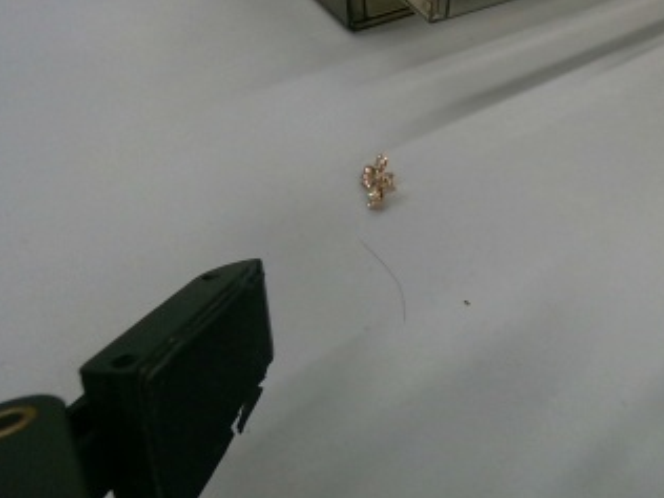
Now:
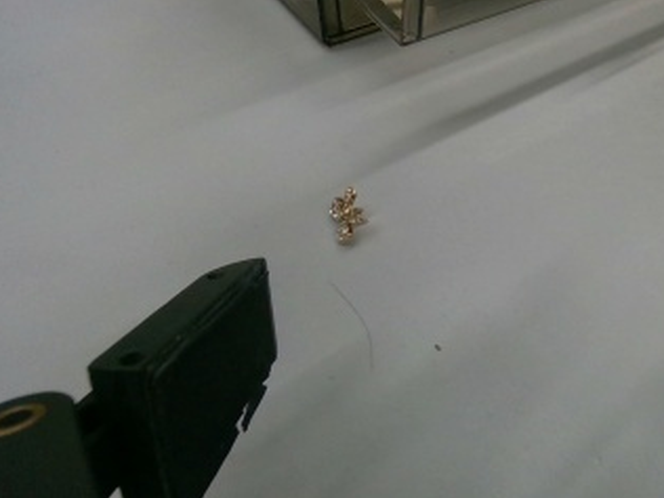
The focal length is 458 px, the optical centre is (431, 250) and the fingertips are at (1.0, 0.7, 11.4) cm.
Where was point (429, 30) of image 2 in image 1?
[456, 9]
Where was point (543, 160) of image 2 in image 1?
[561, 138]
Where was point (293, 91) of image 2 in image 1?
[319, 71]
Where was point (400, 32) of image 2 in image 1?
[429, 10]
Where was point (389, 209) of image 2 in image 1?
[416, 178]
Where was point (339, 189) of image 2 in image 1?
[369, 157]
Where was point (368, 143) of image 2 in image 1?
[395, 119]
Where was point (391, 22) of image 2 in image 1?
[421, 1]
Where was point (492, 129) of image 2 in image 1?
[512, 108]
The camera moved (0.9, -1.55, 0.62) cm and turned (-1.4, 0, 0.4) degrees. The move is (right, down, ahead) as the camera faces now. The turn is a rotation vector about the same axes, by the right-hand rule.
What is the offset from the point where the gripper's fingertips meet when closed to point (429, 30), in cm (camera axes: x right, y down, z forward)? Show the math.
Same point in image 1: (456, 9)
Lens distortion: small
Without the rotation = (456, 9) rotated by (1.4, 0, -0.4) degrees = (455, -6)
Disparity in y = -6 - 30 = -36 px
Pixels from centre = -6 - 250 = -256 px
Depth = (focal length × move down - pixels from centre × move ahead) / disparity = (458 × (-1.55) - (-256) × 0.62) / (-36) = (-709.9 - (-158.72)) / (-36) = -551.18 / (-36) = 15.3 cm
Right of the camera = (x - centre x) × depth / focal length = (429 - 431) × 15.3 / 458 = -0.1 cm
Down from the camera = (y - centre y) × depth / focal length = (30 - 250) × 15.3 / 458 = -7.3 cm
Offset = (right, down, depth) - fingertips = (-0.1, -7.3, 15.3) - (1.0, 0.7, 11.4) = (-1.1, -8.0, 3.9) cm
Between the fingers? no
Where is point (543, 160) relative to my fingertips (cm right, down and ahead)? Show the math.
Same point in image 1: (561, 138)
Lens distortion: small
Without the rotation = (561, 138) rotated by (1.4, 0, -0.4) degrees = (561, 125)
Disparity in y = 125 - 160 = -35 px
Pixels from centre = 125 - 250 = -125 px
Depth = (focal length × move down - pixels from centre × move ahead) / disparity = (458 × (-1.55) - (-125) × 0.62) / (-35) = (-709.9 - (-77.5)) / (-35) = -632.4 / (-35) = 18.1 cm
Right of the camera = (x - centre x) × depth / focal length = (543 - 431) × 18.1 / 458 = 4.4 cm
Down from the camera = (y - centre y) × depth / focal length = (160 - 250) × 18.1 / 458 = -3.6 cm
Offset = (right, down, depth) - fingertips = (4.4, -3.6, 18.1) - (1.0, 0.7, 11.4) = (3.4, -4.3, 6.7) cm
Between the fingers? no
